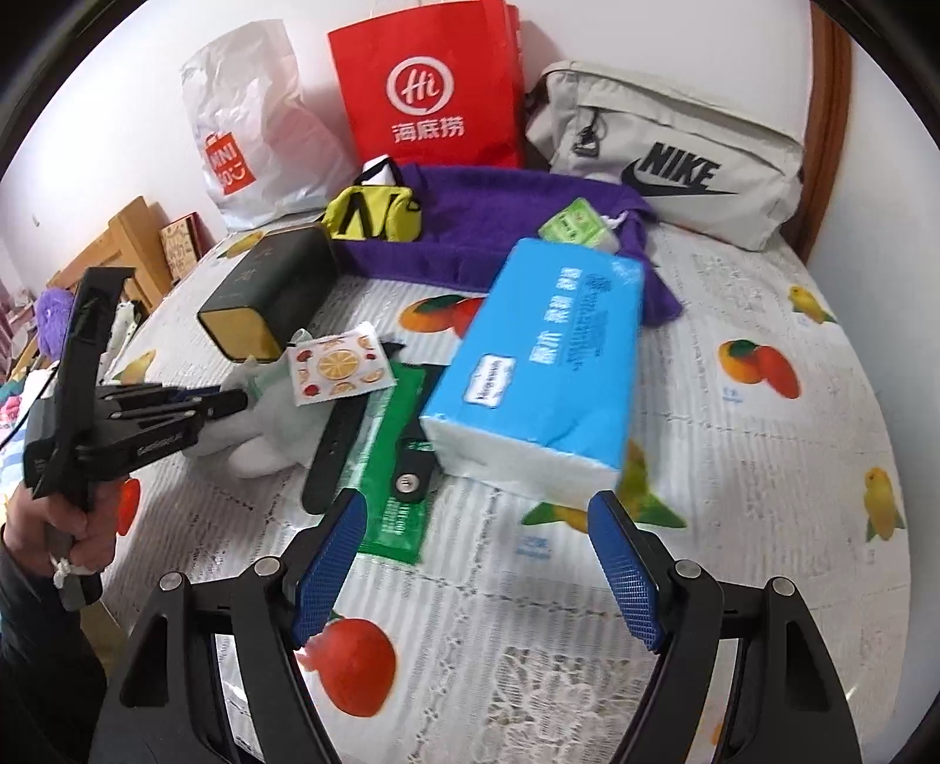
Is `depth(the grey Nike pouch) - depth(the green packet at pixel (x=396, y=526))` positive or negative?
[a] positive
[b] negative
[a]
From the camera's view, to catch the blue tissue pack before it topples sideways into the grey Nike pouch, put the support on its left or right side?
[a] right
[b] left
[a]
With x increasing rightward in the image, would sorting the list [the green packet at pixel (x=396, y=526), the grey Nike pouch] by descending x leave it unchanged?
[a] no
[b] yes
[a]
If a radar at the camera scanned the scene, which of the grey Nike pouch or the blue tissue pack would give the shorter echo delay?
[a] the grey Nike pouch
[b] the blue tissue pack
[b]
